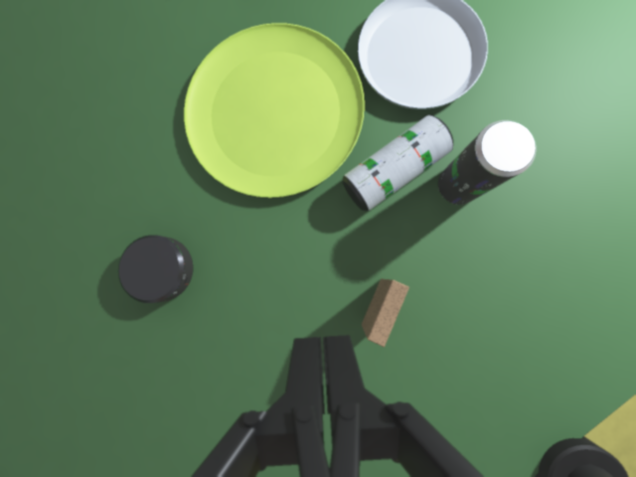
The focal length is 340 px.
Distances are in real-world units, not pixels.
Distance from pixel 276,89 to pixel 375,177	0.19 m
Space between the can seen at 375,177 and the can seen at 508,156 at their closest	0.01 m
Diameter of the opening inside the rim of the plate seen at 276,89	0.24 m
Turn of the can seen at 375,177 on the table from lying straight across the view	35 degrees
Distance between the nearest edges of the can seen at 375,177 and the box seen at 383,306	0.08 m
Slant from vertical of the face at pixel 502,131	90 degrees
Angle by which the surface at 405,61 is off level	0 degrees
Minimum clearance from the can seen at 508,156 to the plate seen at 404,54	0.07 m
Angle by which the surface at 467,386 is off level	0 degrees
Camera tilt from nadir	7 degrees
